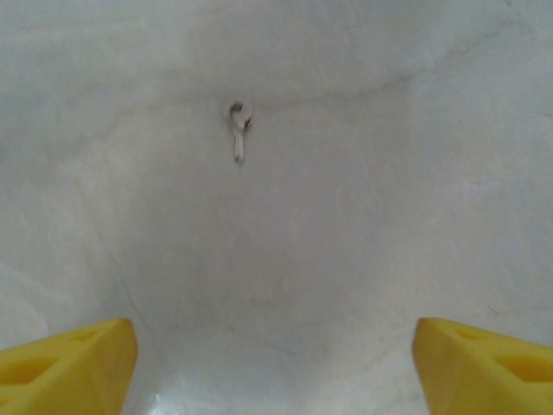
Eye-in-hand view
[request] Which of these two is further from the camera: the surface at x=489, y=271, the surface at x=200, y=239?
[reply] The surface at x=489, y=271 sits farther back.
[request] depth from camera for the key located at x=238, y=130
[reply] Depth: 18.0 centimeters.
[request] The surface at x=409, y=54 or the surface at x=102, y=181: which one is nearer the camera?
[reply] The surface at x=102, y=181 is nearer the lens.
